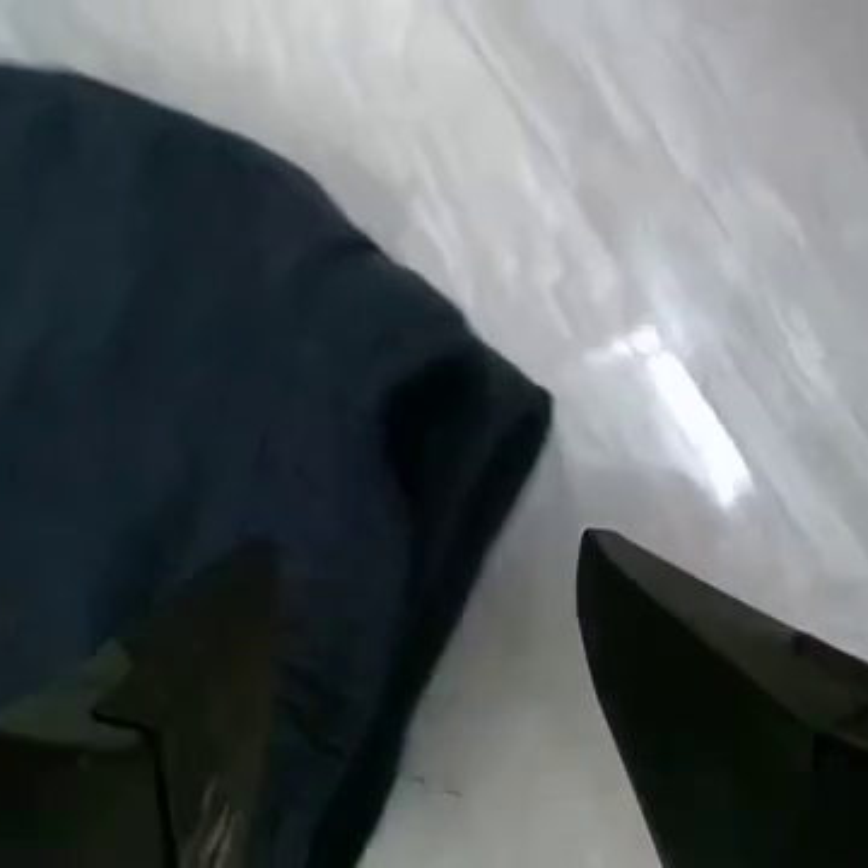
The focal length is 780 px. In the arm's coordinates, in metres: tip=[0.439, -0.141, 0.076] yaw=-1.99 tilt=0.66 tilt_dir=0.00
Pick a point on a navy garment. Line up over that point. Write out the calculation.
Navy garment: at (83, 370)
Where the gripper would land: (486, 588)
Error right in the image ≈ -0.093 m
Error up in the image ≈ 0.052 m
Image right, in the arm's axes = (cos(yaw), sin(yaw)) = (cos(-1.99), sin(-1.99)) = (-0.407, -0.913)
Image up, in the arm's axes = (-sin(yaw), cos(yaw)) = (0.913, -0.407)
Move = error right × image right + error up × image up = -0.093 × (-0.407, -0.913) + 0.052 × (0.913, -0.407) = (0.085, 0.064) m
Goal = tip + move = (0.439, -0.141) + (0.085, 0.064) = (0.524, -0.077) m
Distance to move = √(0.085² + 0.064²) = 0.106 m
Lined up before the move (within 0.02 m)? 0.106 ≥ 0.02, so no
